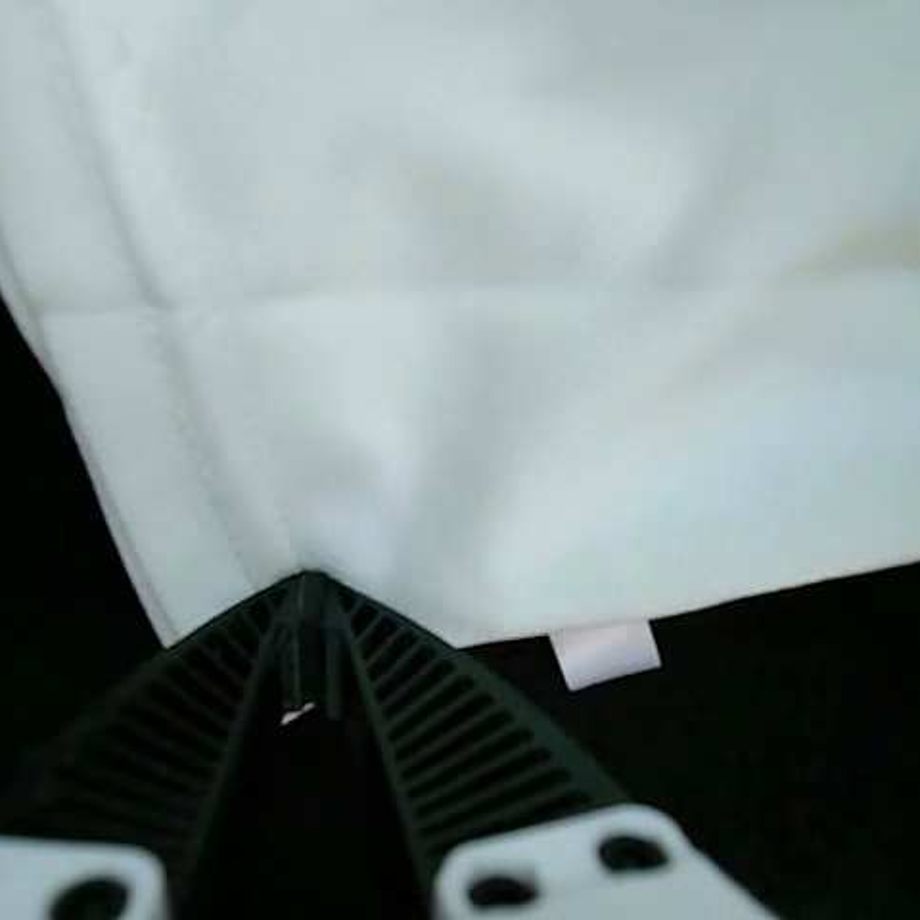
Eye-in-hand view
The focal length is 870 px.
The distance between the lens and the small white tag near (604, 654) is 16 centimeters.
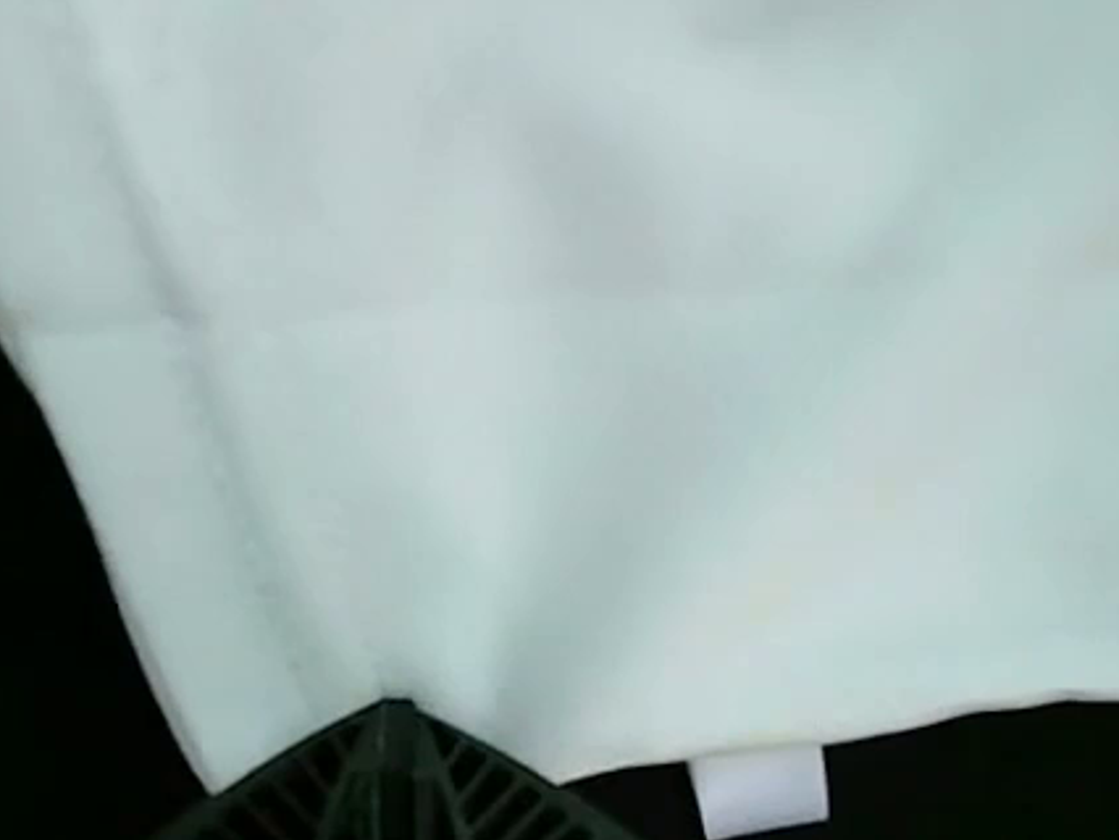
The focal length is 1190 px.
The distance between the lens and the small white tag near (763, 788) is 16 centimeters.
